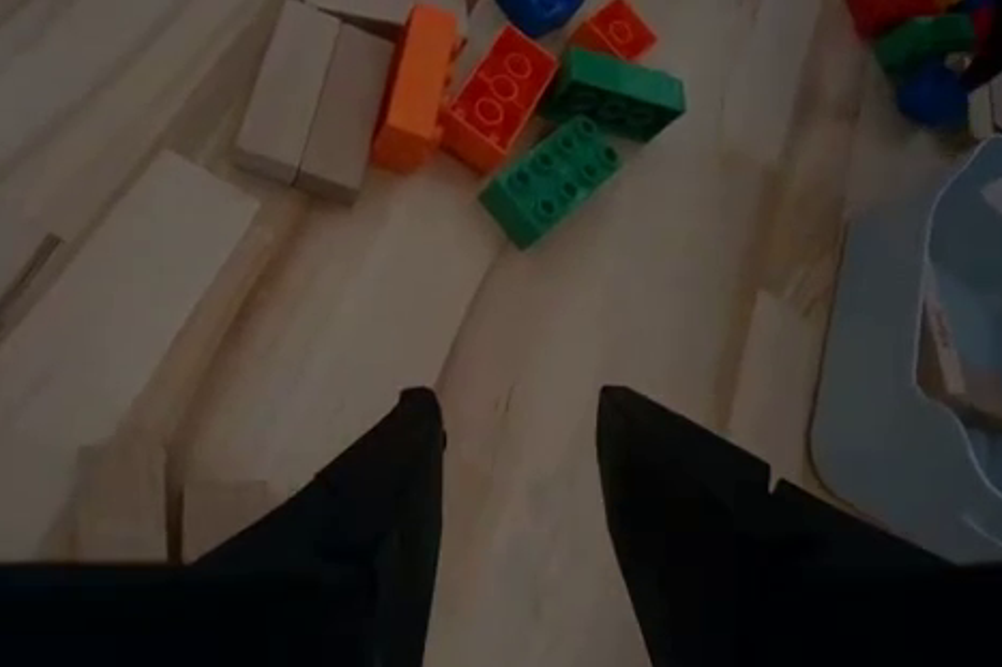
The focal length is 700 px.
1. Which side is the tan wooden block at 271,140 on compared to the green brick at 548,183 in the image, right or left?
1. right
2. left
2
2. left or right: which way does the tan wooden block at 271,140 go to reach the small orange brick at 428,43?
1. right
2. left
1
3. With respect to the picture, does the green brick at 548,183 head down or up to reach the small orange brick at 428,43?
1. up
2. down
1
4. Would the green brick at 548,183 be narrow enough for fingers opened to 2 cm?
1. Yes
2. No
2
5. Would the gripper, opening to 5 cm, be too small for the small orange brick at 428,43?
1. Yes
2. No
2
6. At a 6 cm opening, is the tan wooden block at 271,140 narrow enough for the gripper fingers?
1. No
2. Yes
2
